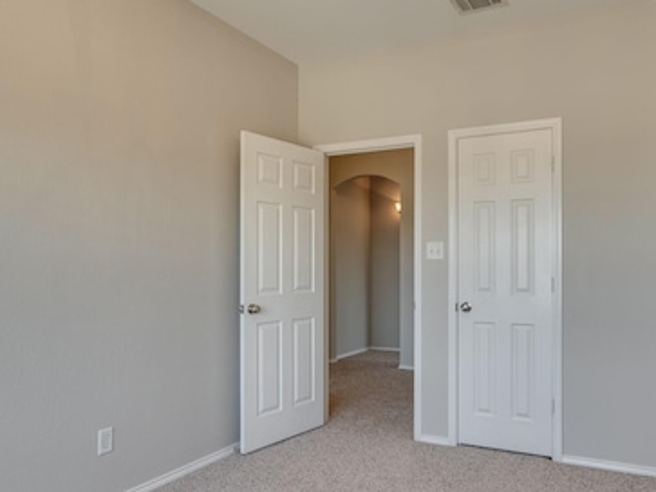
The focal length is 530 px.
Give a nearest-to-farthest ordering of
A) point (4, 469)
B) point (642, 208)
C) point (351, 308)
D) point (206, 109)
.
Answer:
point (4, 469), point (642, 208), point (206, 109), point (351, 308)

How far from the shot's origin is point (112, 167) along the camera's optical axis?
9.13 ft

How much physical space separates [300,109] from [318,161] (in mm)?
474

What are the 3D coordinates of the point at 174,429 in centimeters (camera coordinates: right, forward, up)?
(-85, 303, -104)

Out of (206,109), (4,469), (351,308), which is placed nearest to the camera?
(4,469)

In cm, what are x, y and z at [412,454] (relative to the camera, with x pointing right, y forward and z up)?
(55, 323, -133)

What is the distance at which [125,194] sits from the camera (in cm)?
284

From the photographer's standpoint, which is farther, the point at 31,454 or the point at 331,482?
the point at 331,482

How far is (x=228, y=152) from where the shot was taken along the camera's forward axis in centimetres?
346

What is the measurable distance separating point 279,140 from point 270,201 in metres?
0.49

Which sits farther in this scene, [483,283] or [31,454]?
[483,283]

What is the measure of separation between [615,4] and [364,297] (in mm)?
5258

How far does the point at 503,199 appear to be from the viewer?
10.8ft

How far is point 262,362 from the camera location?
3422mm

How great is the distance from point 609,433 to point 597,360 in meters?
0.43

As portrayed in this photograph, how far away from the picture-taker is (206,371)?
324cm

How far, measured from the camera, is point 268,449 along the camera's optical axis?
3.41 meters

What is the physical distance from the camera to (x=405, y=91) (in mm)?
3669

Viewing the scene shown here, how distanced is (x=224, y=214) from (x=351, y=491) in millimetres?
1816

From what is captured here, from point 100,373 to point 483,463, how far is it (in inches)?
85.7

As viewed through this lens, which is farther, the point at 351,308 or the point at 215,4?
the point at 351,308

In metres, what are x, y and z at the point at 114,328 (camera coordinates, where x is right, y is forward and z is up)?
(-1.04, 2.74, -0.42)

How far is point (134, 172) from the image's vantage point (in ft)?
9.46
